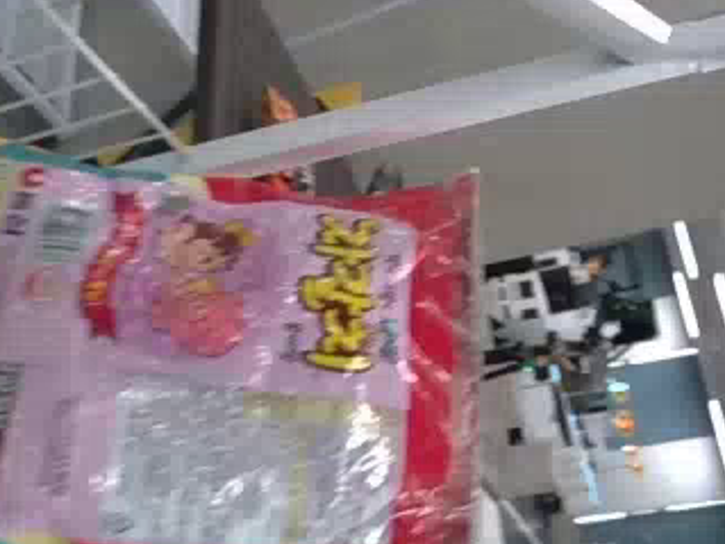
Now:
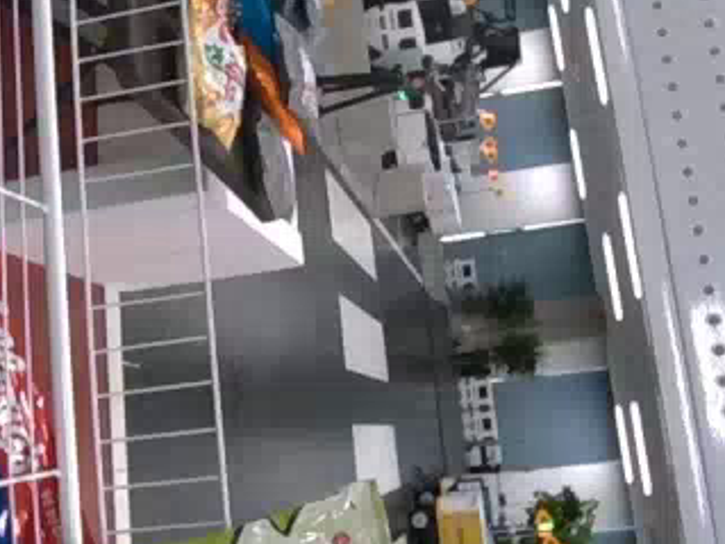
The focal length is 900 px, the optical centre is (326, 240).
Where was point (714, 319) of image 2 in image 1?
out of view
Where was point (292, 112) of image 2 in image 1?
hidden
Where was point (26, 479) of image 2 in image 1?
out of view
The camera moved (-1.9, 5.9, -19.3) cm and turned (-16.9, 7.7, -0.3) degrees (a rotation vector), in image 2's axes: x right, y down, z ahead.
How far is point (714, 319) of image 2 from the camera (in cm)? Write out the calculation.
In image 1: out of view, so can't triangulate
Estimated depth ≈ 46.1 cm
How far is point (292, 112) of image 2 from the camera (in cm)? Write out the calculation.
In image 1: hidden, so can't triangulate
Estimated depth ≈ 175.3 cm
